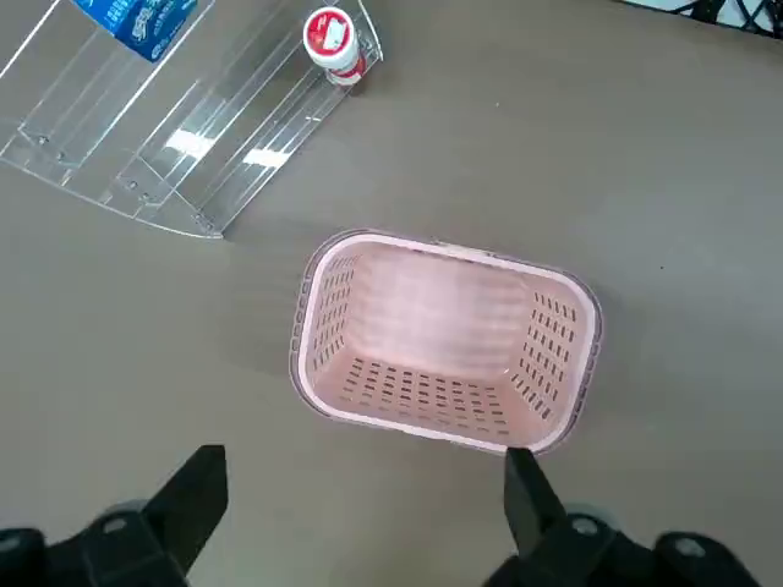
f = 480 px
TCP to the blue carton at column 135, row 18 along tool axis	24 centimeters
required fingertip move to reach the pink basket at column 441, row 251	right 5 centimeters, then up 6 centimeters, then forward 32 centimeters
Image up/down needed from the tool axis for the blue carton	up
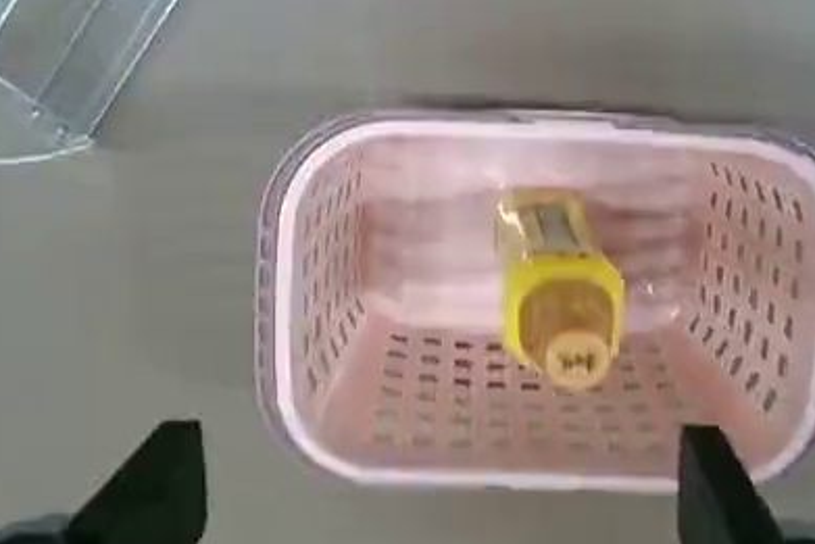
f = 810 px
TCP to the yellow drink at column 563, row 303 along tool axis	23 centimeters
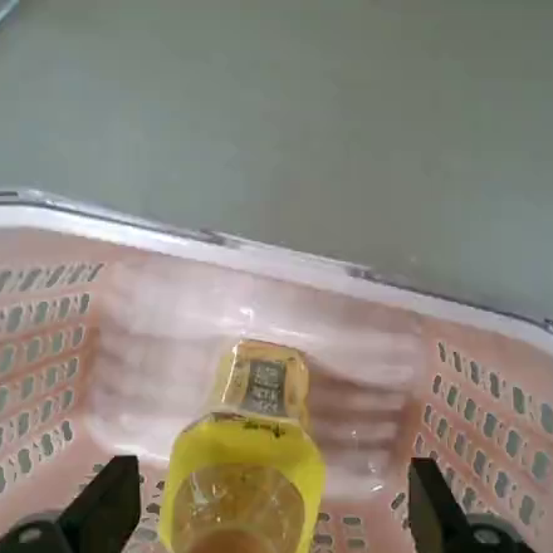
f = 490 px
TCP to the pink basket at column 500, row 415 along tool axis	10 centimeters
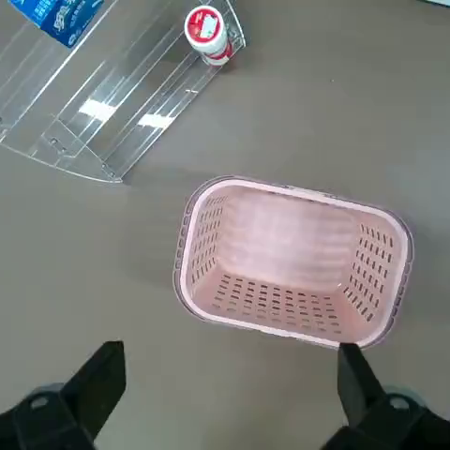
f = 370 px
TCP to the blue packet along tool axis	24 centimeters
